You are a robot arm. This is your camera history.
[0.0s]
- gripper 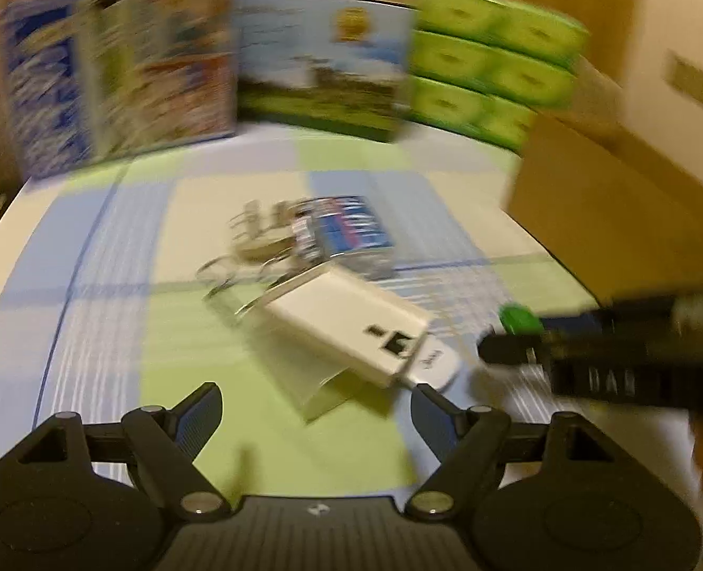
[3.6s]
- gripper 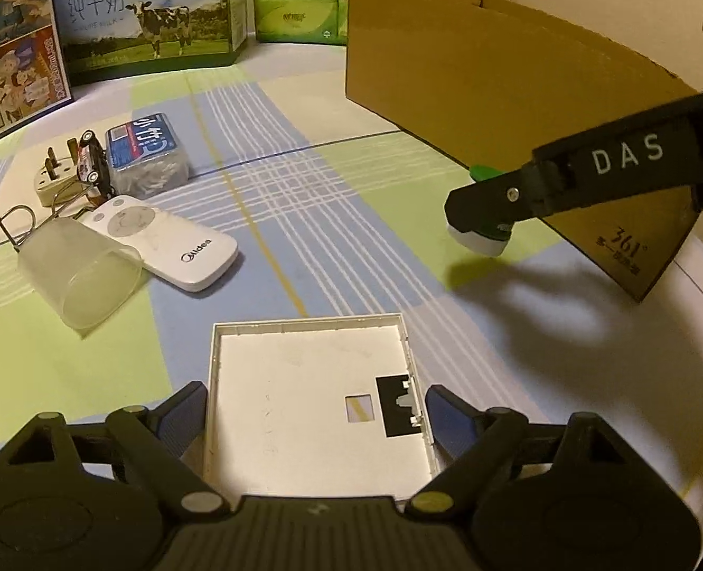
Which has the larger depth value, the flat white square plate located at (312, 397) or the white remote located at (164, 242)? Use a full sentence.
Of the flat white square plate located at (312, 397) and the white remote located at (164, 242), the camera is farther from the white remote.
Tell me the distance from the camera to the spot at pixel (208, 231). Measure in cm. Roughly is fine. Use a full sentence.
Measured from the camera, the spot at pixel (208, 231) is 21 centimetres away.
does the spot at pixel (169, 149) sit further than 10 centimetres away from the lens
yep
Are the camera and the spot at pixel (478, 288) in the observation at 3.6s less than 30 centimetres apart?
yep
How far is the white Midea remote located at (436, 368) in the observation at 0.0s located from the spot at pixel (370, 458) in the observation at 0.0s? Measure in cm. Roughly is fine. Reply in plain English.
Straight-line distance, the white Midea remote located at (436, 368) in the observation at 0.0s to the spot at pixel (370, 458) in the observation at 0.0s: 7 centimetres.
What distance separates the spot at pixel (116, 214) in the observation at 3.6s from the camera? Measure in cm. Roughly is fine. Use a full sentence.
Looking through the camera, the spot at pixel (116, 214) in the observation at 3.6s is about 21 centimetres away.
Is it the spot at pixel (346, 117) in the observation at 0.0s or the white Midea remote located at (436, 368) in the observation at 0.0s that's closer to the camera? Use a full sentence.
Looking at the spot at pixel (346, 117) in the observation at 0.0s and the white Midea remote located at (436, 368) in the observation at 0.0s, what sits nearer the lens is the white Midea remote located at (436, 368) in the observation at 0.0s.
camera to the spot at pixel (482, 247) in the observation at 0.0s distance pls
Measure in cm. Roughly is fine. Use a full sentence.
As far as I can tell, the spot at pixel (482, 247) in the observation at 0.0s is 37 centimetres from the camera.
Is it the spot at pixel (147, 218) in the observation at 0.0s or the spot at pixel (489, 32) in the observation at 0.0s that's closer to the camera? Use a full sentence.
Comparing the spot at pixel (147, 218) in the observation at 0.0s with the spot at pixel (489, 32) in the observation at 0.0s, the nearer to the camera is the spot at pixel (147, 218) in the observation at 0.0s.
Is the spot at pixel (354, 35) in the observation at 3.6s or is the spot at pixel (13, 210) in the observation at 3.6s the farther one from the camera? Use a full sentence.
Between the spot at pixel (354, 35) in the observation at 3.6s and the spot at pixel (13, 210) in the observation at 3.6s, the one lying at greater depth is the spot at pixel (354, 35) in the observation at 3.6s.
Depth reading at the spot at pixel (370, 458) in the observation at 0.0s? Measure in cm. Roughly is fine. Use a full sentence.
The spot at pixel (370, 458) in the observation at 0.0s sits 20 centimetres from the camera.
